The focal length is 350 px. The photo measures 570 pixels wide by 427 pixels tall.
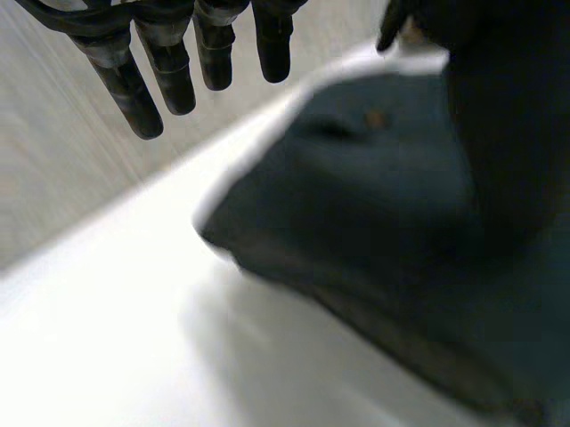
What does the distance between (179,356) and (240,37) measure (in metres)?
0.62

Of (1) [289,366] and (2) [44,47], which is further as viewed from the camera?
(2) [44,47]

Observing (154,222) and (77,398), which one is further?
(154,222)

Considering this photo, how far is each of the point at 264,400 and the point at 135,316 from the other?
0.459 ft

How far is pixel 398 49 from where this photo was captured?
2.116ft

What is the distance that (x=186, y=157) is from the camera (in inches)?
26.17

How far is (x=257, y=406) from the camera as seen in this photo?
0.21 m

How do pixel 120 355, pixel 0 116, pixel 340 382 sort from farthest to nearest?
pixel 0 116, pixel 120 355, pixel 340 382

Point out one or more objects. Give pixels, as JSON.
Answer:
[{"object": "cloth", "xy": [374, 196]}]

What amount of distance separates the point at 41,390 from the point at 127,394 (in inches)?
3.47

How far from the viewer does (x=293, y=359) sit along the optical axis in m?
0.23

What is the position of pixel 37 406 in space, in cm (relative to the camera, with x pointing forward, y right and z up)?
(24.4, -17.4, -13.4)

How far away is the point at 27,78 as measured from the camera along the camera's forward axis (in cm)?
50.5

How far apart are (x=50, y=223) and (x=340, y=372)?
543 mm

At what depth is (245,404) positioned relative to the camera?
0.21 m

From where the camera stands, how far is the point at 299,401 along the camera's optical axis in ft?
0.67

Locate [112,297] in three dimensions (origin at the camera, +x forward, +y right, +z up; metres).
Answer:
(0.328, -0.164, -0.077)

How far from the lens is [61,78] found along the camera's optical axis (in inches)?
20.76
